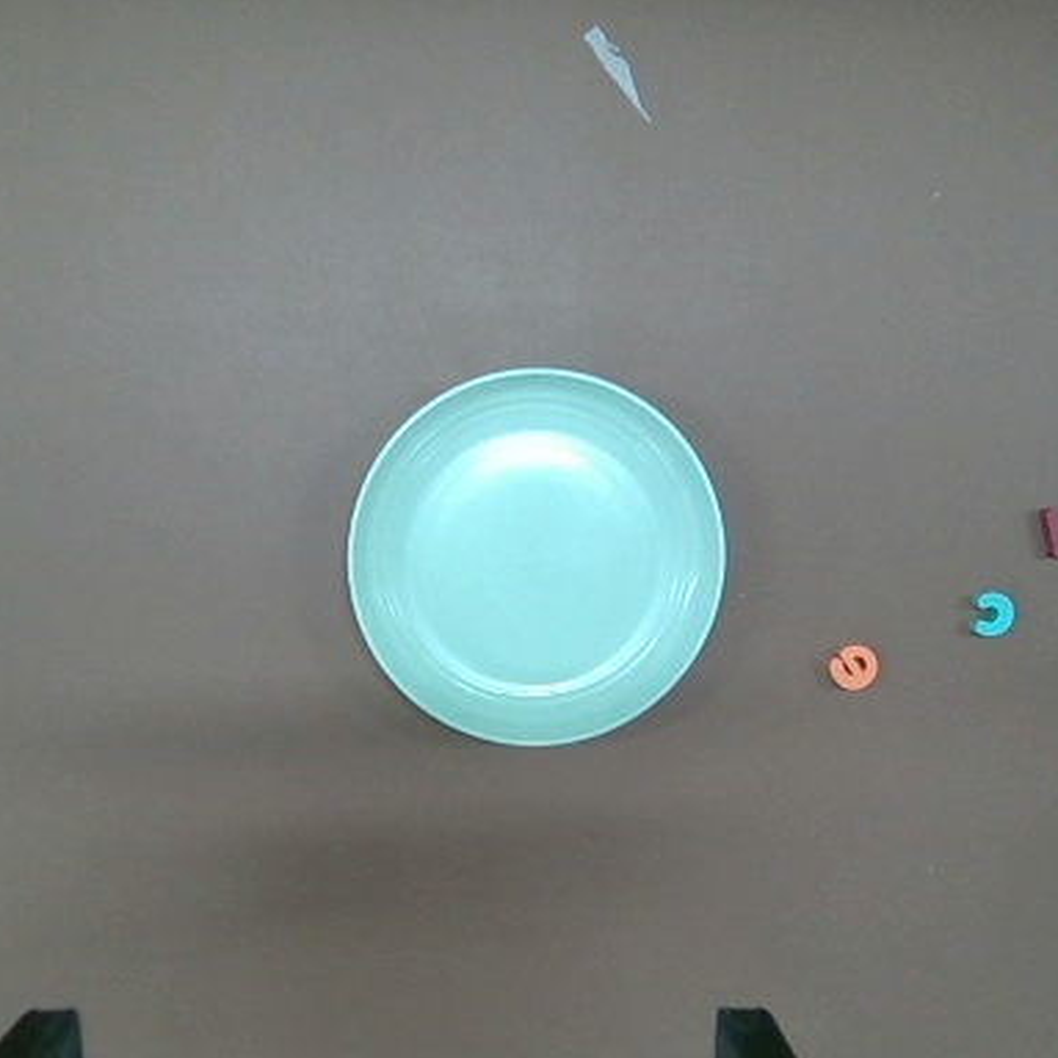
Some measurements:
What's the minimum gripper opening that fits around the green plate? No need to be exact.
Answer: 20 centimetres
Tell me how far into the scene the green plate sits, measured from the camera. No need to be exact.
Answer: 58 centimetres
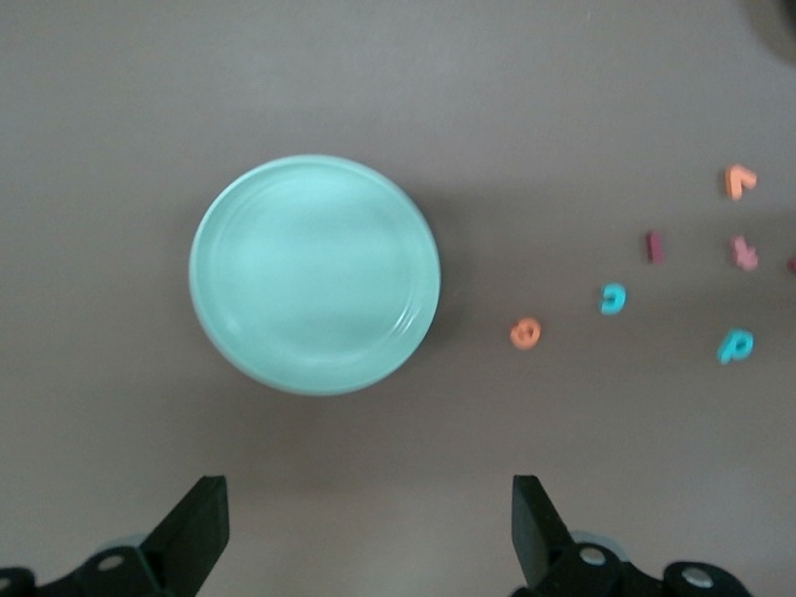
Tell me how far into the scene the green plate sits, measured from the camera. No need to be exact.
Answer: 40 centimetres
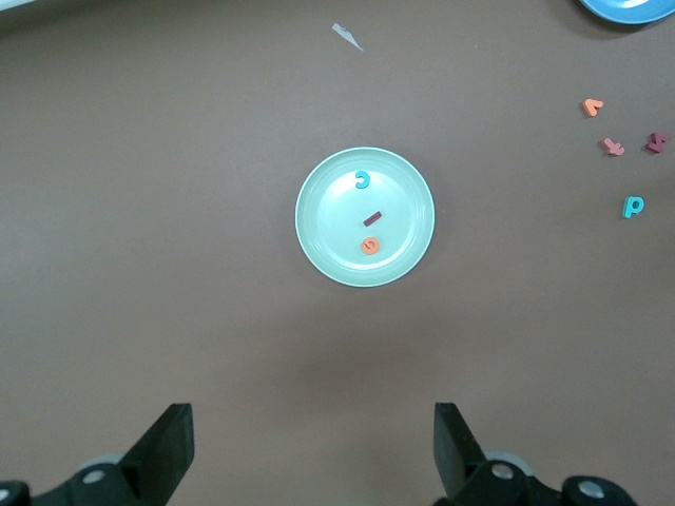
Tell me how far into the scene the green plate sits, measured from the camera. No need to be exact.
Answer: 59 centimetres
